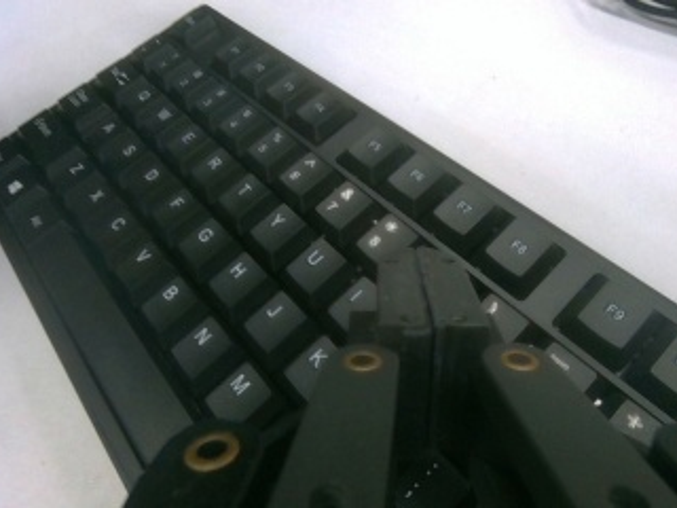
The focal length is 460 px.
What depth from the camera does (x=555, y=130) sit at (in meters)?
0.166

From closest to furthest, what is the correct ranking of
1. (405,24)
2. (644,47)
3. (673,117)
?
1. (673,117)
2. (644,47)
3. (405,24)

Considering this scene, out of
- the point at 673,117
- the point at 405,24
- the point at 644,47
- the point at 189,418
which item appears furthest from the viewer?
the point at 405,24

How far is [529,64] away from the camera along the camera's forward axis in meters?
0.186

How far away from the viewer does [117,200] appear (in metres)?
0.164

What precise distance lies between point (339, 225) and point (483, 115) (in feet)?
0.275

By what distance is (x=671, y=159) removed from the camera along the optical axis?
0.149 meters

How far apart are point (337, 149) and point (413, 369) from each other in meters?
0.098

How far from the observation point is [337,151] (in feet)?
0.508

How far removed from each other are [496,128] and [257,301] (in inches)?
4.38

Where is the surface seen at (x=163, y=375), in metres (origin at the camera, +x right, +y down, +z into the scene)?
(-0.047, 0.033, 0.128)

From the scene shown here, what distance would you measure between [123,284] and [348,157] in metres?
0.082

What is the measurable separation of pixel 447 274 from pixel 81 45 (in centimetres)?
26.2

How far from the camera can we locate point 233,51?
190 mm

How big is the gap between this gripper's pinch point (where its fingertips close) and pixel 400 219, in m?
0.029

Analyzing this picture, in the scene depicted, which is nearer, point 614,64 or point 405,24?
point 614,64

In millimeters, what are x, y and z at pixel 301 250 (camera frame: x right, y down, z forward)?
(-11, -1, 139)

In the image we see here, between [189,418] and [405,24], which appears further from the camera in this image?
[405,24]

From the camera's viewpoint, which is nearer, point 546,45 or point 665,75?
point 665,75

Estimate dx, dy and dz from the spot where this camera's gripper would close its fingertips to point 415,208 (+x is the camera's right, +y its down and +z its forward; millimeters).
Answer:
(5, -20, 23)

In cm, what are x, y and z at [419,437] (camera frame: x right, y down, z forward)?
(1.5, 3.3, 8.1)

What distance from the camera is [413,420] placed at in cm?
7.9

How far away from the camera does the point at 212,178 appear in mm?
158

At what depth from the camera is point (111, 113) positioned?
192 millimetres

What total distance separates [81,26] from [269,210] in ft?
0.687

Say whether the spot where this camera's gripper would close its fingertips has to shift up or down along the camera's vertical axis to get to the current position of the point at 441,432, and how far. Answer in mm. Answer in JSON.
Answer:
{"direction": "down", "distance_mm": 25}

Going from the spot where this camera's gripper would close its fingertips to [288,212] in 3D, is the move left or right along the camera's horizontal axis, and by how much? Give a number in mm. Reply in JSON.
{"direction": "left", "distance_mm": 32}
